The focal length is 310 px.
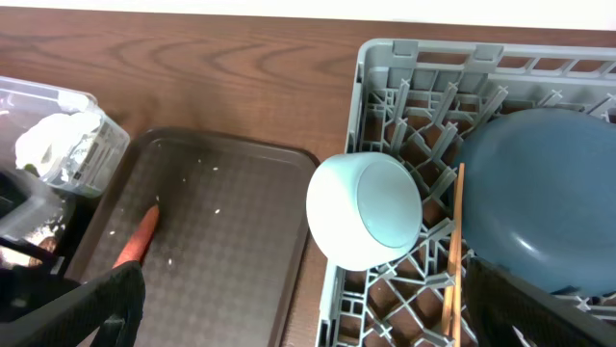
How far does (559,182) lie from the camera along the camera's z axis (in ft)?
0.96

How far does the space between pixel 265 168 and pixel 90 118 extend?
26.9cm

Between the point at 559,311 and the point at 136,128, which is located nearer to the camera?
the point at 559,311

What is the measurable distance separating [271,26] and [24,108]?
449 millimetres

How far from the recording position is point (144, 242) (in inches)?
16.24

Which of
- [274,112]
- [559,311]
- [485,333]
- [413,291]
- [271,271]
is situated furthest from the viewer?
[274,112]

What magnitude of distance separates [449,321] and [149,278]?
360 mm

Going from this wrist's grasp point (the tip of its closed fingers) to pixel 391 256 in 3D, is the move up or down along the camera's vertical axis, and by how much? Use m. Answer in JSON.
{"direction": "down", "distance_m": 0.040}

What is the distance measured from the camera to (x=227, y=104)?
50.0cm

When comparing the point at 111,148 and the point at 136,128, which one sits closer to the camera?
the point at 111,148

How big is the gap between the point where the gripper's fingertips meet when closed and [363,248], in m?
0.18

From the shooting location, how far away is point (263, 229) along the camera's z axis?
0.41m

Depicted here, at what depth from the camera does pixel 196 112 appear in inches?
19.74

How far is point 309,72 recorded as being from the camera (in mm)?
503

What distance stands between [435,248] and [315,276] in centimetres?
14.7

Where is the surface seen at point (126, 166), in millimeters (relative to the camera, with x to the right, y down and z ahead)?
(-272, -8, 473)

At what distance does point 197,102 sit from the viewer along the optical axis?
1.667 feet

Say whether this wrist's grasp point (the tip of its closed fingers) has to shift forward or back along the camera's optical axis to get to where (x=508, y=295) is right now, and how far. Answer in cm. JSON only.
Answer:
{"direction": "back", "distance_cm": 2.1}

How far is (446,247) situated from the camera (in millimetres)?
366

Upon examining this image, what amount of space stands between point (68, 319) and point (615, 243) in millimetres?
382

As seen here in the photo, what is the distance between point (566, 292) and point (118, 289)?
0.36 metres

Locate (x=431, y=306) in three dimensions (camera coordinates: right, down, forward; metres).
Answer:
(0.145, 0.153, 0.354)

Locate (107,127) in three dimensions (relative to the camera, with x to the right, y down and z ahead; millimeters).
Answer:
(-281, -62, 441)

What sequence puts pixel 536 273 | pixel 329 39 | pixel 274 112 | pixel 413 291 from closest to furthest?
1. pixel 536 273
2. pixel 413 291
3. pixel 274 112
4. pixel 329 39

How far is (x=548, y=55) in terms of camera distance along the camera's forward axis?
0.35 m

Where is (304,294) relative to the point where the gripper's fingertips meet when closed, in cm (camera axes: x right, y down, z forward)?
(0.0, 11.4, 28.4)
